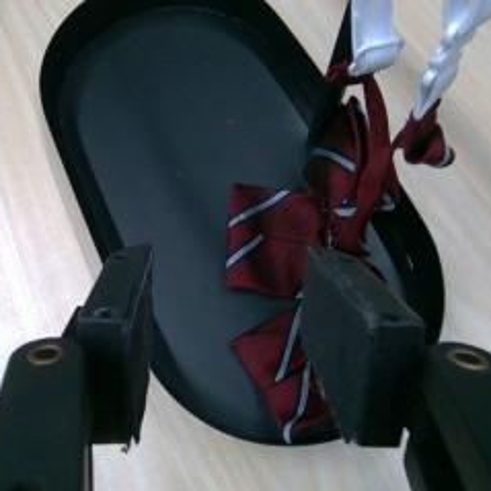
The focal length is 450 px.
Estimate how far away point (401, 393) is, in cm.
7.1
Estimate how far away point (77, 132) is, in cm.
28.9
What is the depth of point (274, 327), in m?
0.234
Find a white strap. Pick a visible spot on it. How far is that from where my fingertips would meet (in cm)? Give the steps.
Where the fingertips would meet: at (219, 272), depth ≈ 11.2 cm
White strap: at (376, 44), depth ≈ 13.3 cm
Ahead = object depth − fingertip depth = 13.3 − 11.2 = 2.1 cm
Right of the fingertips ≈ 4.9 cm
Down from the fingertips ≈ -6.7 cm
Straight-line distance = √(ahead² + right² + down²) = √(2.1² + 4.9² + (-6.7)²) = 8.6 cm
